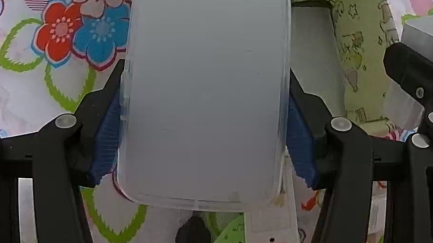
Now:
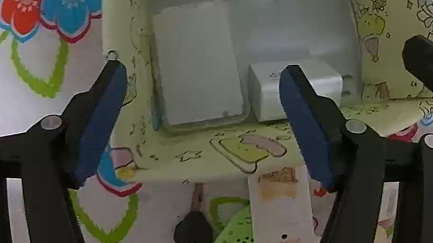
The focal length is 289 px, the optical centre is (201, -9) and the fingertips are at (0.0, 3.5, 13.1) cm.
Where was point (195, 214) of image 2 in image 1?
[196, 220]
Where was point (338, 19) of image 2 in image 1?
[325, 57]
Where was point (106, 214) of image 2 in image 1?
[116, 216]
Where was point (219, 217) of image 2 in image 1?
[217, 224]
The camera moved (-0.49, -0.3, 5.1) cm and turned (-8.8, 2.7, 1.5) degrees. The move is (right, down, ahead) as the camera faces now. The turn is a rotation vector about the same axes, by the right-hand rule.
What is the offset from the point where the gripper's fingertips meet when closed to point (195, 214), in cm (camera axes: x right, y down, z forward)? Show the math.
In image 1: (196, 220)
Lens distortion: too large to triangulate
Depth by eye ~ 17.7 cm
Right of the camera ~ -0.5 cm
Down from the camera ~ 17.5 cm
From the fingertips = (right, down, depth) - fingertips = (-0.5, 17.5, 17.7) - (0.0, 3.5, 13.1) = (-0.5, 14.0, 4.6) cm
Between the fingers? no
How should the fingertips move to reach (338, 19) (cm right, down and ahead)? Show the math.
In image 1: (325, 57)
Lens distortion: noticeable, but triangulation still works here
Corrected for the turn = (325, 57) rotated by (8.8, -2.7, -1.5) degrees = (308, 8)
Disparity in x = 308 - 338 = -30 px
Pixels from centre = 308 - 201 = 107 px
Depth = (focal length * move right - pixels from centre * move ahead) / disparity = (289 * (-0.49) - 107 * 5.1) / (-30) = (-141.61 - 545.7) / (-30) = -687.31 / (-30) = 22.9 cm
Right of the camera ~ 11.8 cm
Down from the camera ~ 2.4 cm
From the fingertips = (right, down, depth) - fingertips = (11.8, 2.4, 22.9) - (0.0, 3.5, 13.1) = (11.8, -1.1, 9.8) cm
Between the fingers? no
